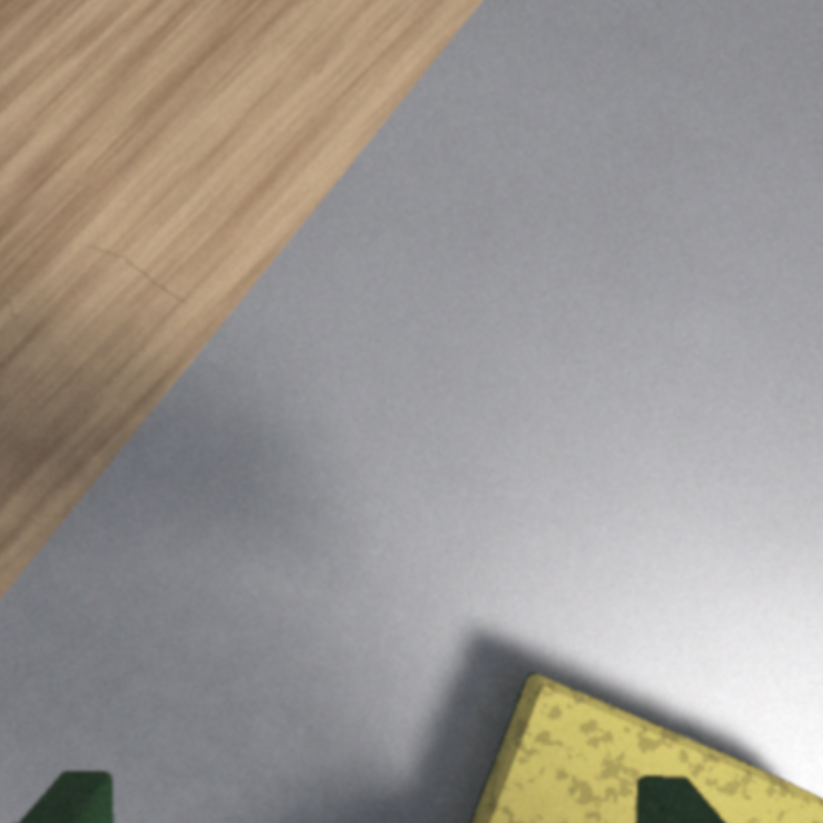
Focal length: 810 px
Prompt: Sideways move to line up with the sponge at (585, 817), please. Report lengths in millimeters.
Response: 56 mm to the right.

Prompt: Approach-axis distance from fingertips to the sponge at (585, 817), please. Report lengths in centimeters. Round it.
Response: Approximately 8 cm.

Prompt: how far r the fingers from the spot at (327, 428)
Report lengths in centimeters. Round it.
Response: Approximately 15 cm.

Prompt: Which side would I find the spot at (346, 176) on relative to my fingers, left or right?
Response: Left.

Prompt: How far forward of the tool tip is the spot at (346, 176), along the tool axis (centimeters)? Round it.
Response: Approximately 16 cm.

